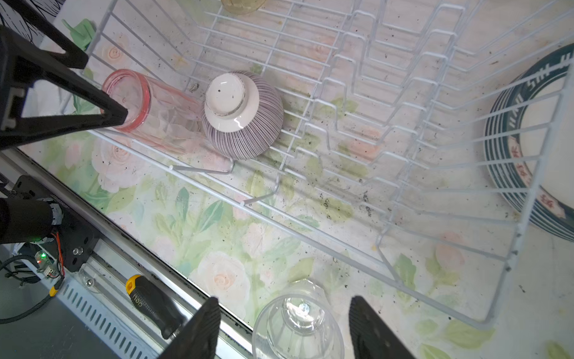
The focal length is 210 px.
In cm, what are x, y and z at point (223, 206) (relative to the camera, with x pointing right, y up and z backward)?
(-9.5, -3.8, -30.8)

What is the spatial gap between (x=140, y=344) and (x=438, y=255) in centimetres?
42.5

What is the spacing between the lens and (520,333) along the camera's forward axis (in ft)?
0.76

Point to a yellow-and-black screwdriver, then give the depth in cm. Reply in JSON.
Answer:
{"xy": [154, 305], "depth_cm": 27.8}

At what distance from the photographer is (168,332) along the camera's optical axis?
0.879ft

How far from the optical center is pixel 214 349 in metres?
0.08

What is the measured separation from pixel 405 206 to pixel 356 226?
0.216ft

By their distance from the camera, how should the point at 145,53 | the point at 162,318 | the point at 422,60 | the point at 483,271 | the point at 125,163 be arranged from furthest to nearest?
1. the point at 145,53
2. the point at 125,163
3. the point at 422,60
4. the point at 162,318
5. the point at 483,271

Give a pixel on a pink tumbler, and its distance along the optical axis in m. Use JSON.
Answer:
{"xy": [146, 104], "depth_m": 0.221}

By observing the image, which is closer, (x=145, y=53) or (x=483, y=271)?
(x=483, y=271)

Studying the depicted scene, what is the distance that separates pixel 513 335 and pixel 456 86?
287 millimetres

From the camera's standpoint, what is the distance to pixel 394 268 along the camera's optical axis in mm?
260

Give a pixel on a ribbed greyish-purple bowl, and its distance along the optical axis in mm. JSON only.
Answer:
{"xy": [242, 116], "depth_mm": 242}

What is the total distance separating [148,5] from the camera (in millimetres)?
397

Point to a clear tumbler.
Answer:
(299,327)

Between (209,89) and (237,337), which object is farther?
(237,337)

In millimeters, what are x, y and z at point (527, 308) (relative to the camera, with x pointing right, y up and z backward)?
(272, -136, -234)

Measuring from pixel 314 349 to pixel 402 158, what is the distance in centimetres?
25.7

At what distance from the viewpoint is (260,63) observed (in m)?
0.33

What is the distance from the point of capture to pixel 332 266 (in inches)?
10.68

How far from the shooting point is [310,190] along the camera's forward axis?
29.2 cm
